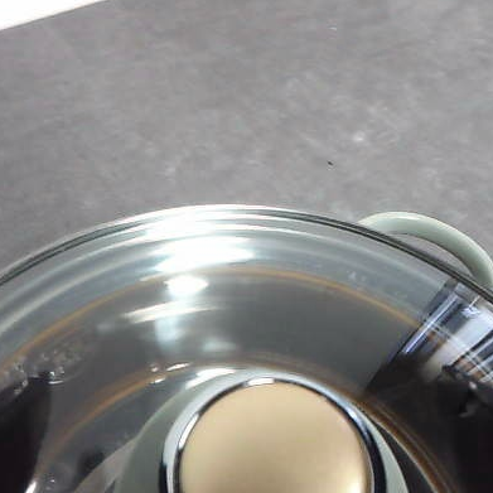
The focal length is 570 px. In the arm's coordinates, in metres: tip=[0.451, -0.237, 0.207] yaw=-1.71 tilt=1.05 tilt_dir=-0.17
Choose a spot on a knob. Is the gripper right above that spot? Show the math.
Knob: at (274, 473)
Where the gripper would land: (244, 387)
Error right in the image ≈ 0.006 m
Error up in the image ≈ -0.019 m
Image right, in the arm's axes = (cos(yaw), sin(yaw)) = (cos(-1.71), sin(-1.71)) = (-0.139, -0.990)
Image up, in the arm's axes = (-sin(yaw), cos(yaw)) = (0.990, -0.139)
Move = error right · image right + error up · image up = 0.006 · (-0.139, -0.990) + (-0.019) · (0.990, -0.139) = (-0.020, -0.003) m
Goal = tip + move = (0.451, -0.237) + (-0.020, -0.003) = (0.431, -0.240) m
Length of the move = √((-0.020)² + (-0.003)²) = 0.02022 m
Lined up (within 0.02 m)? 0.02022 ≥ 0.02, so no
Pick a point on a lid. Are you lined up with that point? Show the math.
Lid: at (212, 284)
Where the gripper would land: (244, 387)
Error right in the image ≈ -0.010 m
Error up in the image ≈ 0.071 m
Image right, in the arm's axes = (cos(yaw), sin(yaw)) = (cos(-1.71), sin(-1.71)) = (-0.139, -0.990)
Image up, in the arm's axes = (-sin(yaw), cos(yaw)) = (0.990, -0.139)
Move = error right · image right + error up · image up = -0.010 · (-0.139, -0.990) + 0.071 · (0.990, -0.139) = (0.072, 0.000) m
Goal = tip + move = (0.451, -0.237) + (0.072, 0.000) = (0.523, -0.237) m
Length of the move = √(0.072² + 0.000²) = 0.072 m
Lined up (within 0.02 m)? 0.072 ≥ 0.02, so no
